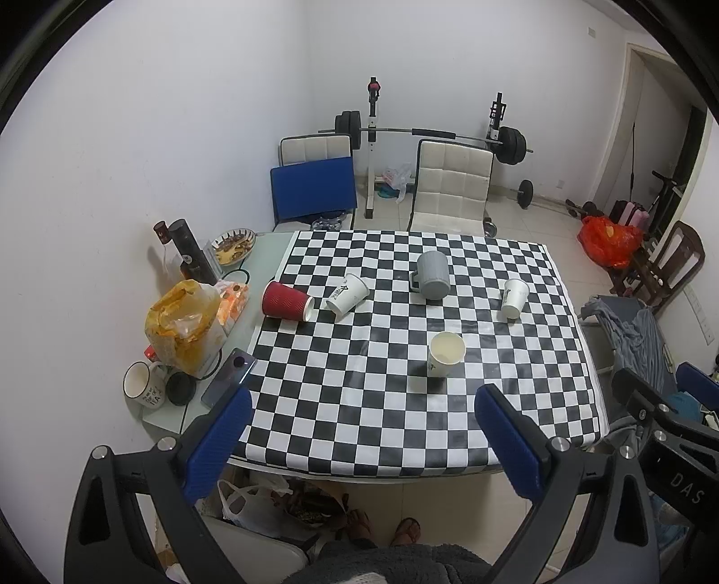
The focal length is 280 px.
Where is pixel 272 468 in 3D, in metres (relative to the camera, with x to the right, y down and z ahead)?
(-0.184, 0.335, 0.474)

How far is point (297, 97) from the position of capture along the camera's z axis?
1435mm

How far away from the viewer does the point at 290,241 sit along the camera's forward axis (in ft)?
2.855

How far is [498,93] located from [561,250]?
1.438m

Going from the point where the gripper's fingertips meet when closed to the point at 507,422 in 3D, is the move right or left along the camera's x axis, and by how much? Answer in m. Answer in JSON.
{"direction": "right", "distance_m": 0.053}

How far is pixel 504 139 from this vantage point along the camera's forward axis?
5.524 ft

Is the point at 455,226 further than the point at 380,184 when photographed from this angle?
No

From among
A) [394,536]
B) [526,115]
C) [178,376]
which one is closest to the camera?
[178,376]

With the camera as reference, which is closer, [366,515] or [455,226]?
[366,515]

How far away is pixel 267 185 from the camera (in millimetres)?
1271

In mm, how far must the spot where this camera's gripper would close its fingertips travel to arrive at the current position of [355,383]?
460

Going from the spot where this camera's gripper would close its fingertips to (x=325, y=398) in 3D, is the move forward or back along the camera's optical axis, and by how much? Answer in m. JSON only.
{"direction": "forward", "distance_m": 0.420}

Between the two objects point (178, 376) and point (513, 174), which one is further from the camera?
point (513, 174)

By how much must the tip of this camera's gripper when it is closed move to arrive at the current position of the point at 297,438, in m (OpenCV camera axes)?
(-0.129, 0.231, 0.364)

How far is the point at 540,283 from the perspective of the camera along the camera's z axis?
0.734m

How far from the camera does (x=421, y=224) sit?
4.636 feet

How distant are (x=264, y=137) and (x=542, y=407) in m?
1.526

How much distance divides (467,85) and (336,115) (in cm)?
114.7

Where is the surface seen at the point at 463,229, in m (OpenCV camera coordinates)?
(0.546, -0.406, 1.387)

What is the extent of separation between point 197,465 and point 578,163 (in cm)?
337.7

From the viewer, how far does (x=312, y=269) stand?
78.3cm

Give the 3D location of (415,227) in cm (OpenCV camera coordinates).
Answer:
(28.2, -40.8, 140.2)

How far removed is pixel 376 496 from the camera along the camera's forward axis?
982 mm

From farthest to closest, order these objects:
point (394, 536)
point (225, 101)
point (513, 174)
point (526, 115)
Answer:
point (513, 174), point (526, 115), point (394, 536), point (225, 101)

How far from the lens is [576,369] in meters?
0.551

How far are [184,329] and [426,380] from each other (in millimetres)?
492

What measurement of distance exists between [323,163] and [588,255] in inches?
94.65
